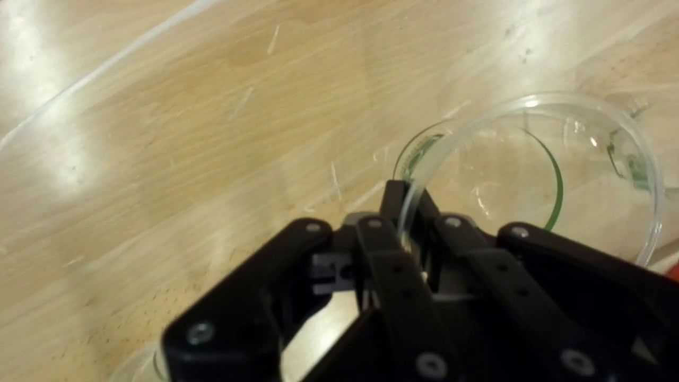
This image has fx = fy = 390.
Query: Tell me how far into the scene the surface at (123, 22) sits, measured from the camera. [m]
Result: About 0.233 metres.
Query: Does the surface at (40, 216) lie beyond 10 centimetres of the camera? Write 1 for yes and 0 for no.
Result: 1
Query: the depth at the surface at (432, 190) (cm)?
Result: It's 28.3 centimetres away.
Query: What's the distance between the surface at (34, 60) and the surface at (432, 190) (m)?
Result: The distance is about 0.267 metres.
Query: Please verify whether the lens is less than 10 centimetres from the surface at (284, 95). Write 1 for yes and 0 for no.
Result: 0
